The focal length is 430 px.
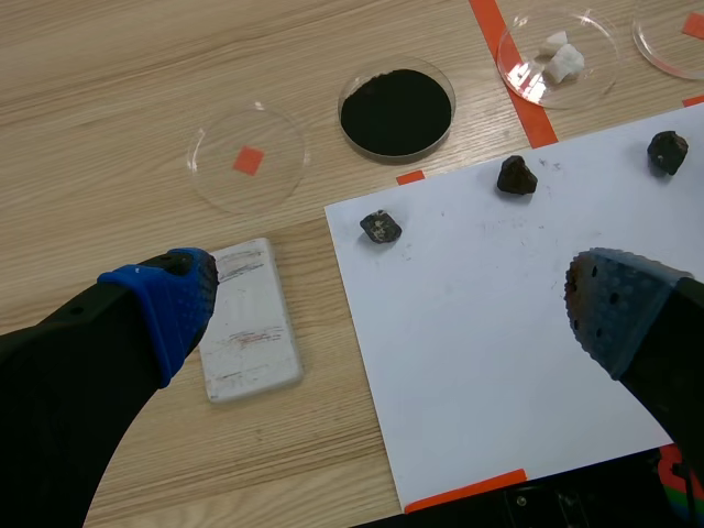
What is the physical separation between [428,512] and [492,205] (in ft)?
0.673

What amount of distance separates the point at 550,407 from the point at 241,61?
0.355m

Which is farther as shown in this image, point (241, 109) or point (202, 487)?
point (241, 109)

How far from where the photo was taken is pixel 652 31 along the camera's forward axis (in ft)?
1.101

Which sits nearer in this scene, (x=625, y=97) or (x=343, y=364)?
(x=343, y=364)

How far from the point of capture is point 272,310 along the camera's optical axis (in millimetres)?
289

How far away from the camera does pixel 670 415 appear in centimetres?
7.7

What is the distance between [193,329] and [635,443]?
274mm

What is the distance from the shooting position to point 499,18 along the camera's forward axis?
0.353m

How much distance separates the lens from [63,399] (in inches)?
2.60

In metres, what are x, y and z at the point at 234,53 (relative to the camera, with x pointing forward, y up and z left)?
(0.367, 0.187, 0.103)

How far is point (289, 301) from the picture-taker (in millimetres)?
302

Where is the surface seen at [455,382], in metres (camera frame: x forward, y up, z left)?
(0.277, -0.071, -0.064)

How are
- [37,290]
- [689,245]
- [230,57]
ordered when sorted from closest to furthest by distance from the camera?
[689,245], [37,290], [230,57]

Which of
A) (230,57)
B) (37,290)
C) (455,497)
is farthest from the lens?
(230,57)

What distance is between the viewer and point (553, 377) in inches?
10.71

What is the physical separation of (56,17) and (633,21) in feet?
1.648

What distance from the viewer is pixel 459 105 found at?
0.333 metres

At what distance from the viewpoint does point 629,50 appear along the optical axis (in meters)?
0.334

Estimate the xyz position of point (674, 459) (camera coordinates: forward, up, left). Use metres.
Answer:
(0.251, -0.110, -0.187)

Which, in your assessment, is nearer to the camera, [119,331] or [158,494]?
[119,331]

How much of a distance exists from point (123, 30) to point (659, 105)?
0.450m

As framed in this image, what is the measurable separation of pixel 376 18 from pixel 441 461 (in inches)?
13.71
